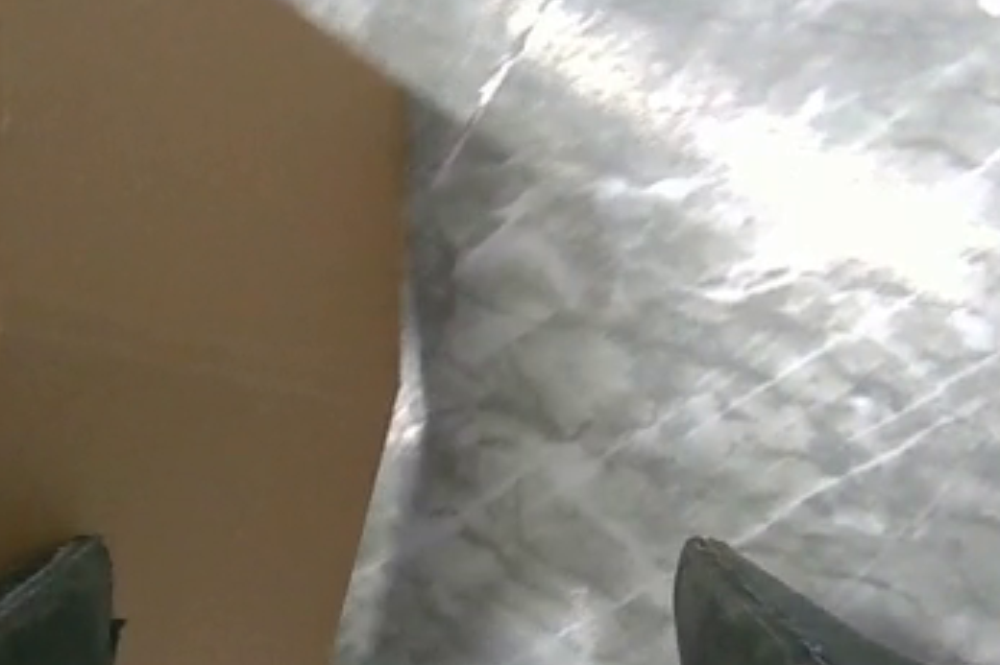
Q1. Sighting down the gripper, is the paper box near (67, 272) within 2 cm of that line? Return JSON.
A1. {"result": false}

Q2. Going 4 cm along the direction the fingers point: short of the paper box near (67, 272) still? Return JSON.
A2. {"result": false}

